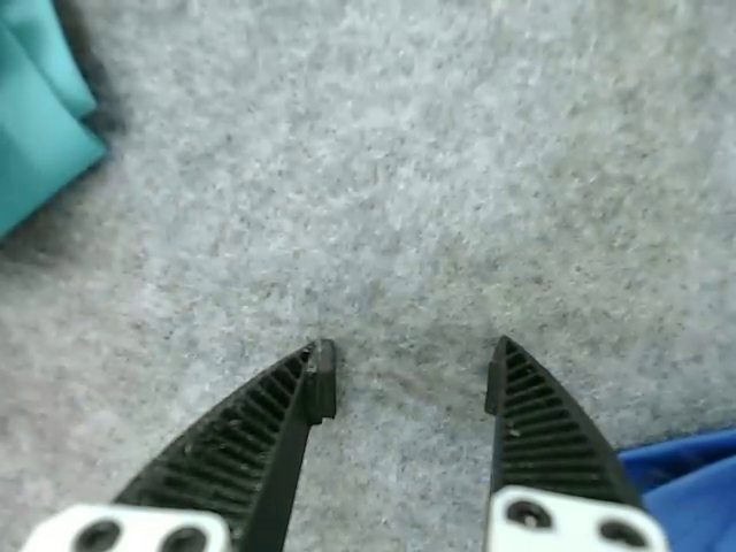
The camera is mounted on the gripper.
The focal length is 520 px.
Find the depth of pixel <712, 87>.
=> ~114 millimeters.
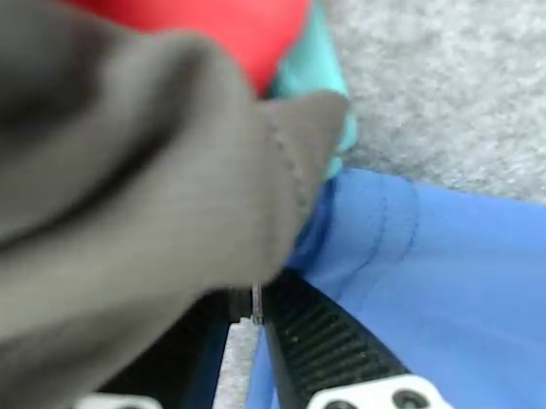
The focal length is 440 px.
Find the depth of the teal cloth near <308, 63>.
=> ~81 millimeters.
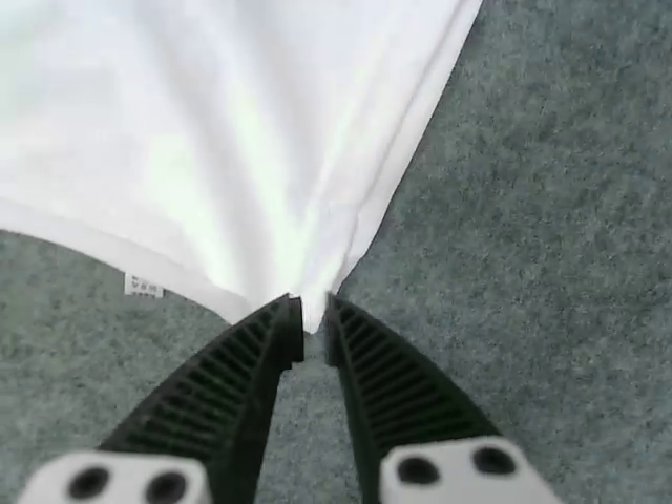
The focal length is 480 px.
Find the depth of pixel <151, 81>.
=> ~154 millimeters.
